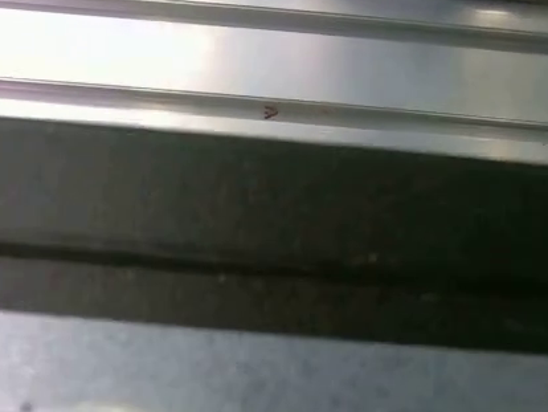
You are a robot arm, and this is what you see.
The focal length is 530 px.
The camera's distance to pixel (518, 69) comes out to 9 inches.
Measured from the camera, pixel (531, 15) is 9 inches away.
Measured from the camera, pixel (429, 33) is 9 inches away.
